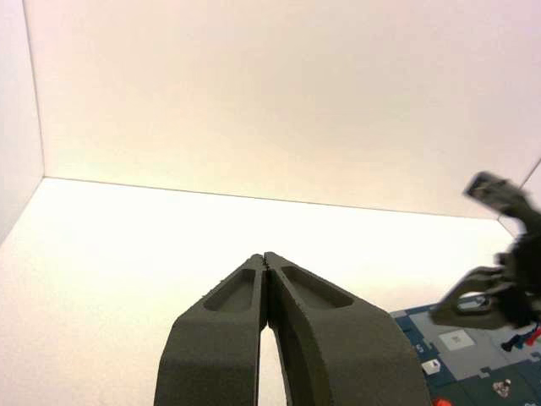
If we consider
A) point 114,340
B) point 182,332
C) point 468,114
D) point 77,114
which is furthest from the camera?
point 468,114

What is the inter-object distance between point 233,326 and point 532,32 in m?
0.873

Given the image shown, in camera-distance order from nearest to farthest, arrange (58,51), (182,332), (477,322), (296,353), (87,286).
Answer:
(182,332)
(296,353)
(477,322)
(87,286)
(58,51)

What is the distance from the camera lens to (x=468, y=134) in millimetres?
824

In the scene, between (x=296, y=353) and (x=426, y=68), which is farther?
(x=426, y=68)

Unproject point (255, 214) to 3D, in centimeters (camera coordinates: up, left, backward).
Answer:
(-2.5, 3.4, -79.7)

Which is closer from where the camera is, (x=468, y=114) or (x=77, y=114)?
(x=77, y=114)

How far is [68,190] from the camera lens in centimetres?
71.7

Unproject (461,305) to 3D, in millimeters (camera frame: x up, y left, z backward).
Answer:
(-114, -211, -422)

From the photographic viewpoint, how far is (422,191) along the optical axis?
900mm

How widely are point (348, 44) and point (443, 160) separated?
36.1cm

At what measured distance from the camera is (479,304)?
41.8 centimetres

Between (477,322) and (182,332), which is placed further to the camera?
(477,322)

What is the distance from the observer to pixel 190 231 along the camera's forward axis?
708 millimetres

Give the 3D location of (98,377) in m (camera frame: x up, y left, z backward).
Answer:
(-0.226, 0.222, -0.451)

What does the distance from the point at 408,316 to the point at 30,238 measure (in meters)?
0.628

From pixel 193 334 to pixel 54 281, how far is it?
57.6cm

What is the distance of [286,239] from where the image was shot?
29.61 inches

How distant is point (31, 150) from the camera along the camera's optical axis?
652mm

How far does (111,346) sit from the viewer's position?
487mm

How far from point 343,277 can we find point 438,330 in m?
0.197

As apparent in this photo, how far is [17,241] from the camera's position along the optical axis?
0.587m

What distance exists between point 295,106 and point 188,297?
0.413 metres
